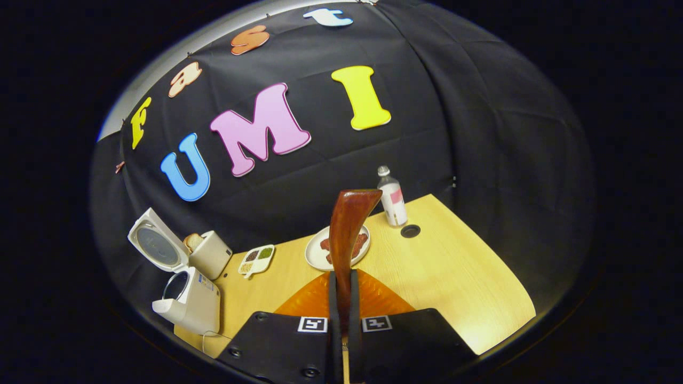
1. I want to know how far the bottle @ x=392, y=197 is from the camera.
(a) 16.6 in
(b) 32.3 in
a
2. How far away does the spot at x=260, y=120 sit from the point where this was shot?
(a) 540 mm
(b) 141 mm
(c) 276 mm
a
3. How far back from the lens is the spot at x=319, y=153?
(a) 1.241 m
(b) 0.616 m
b
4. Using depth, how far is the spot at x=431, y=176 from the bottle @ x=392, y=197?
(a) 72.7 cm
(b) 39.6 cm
b
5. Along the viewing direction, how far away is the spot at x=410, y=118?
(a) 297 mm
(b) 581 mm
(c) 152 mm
b
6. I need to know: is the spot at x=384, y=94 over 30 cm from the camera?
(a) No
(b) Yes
b
